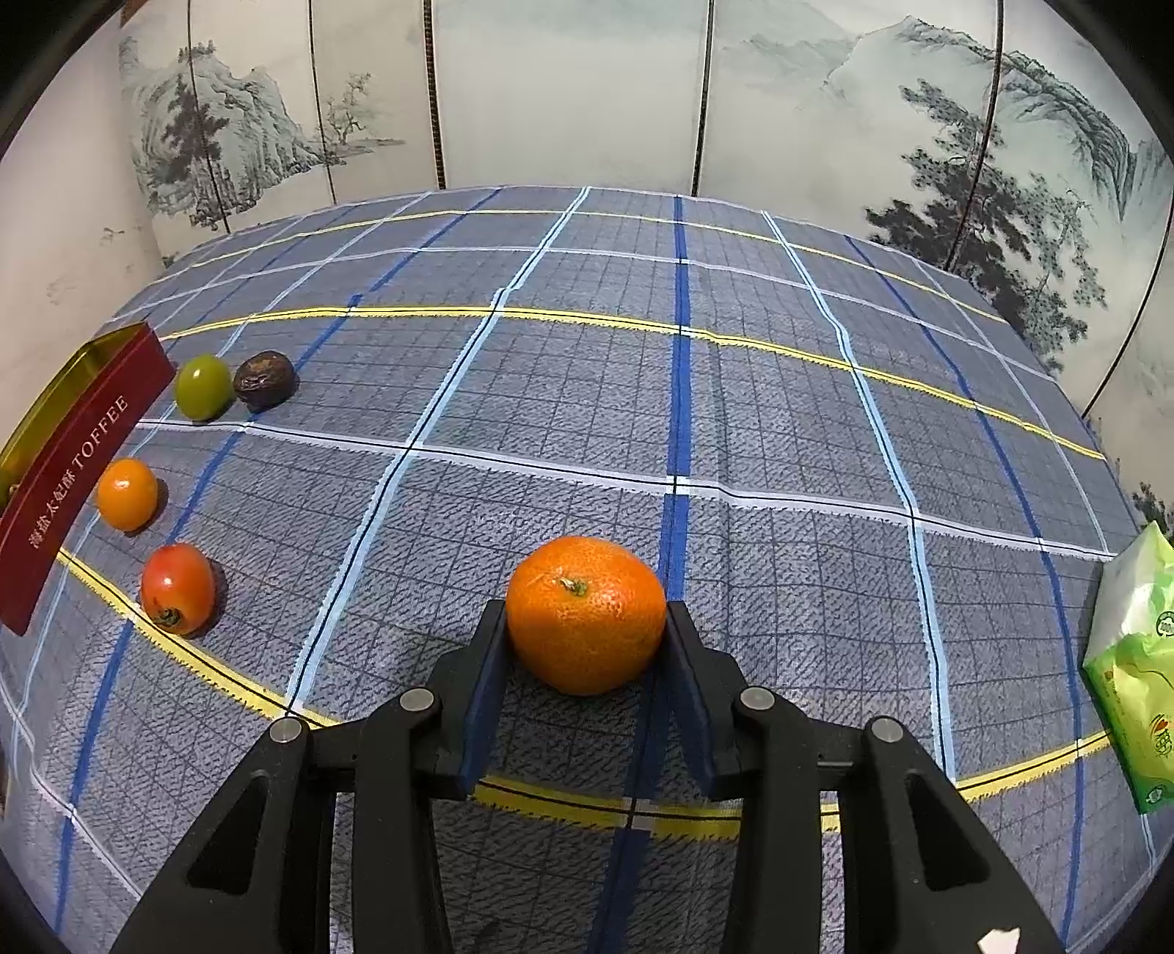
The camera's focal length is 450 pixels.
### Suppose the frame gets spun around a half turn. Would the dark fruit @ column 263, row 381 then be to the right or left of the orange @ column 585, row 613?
Right

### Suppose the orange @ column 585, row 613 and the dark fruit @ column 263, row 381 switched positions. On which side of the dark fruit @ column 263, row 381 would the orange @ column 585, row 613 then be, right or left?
Left

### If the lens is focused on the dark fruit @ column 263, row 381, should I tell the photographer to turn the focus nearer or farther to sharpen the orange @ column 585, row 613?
Nearer

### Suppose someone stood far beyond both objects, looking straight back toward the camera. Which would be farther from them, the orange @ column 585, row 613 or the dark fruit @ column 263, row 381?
The orange

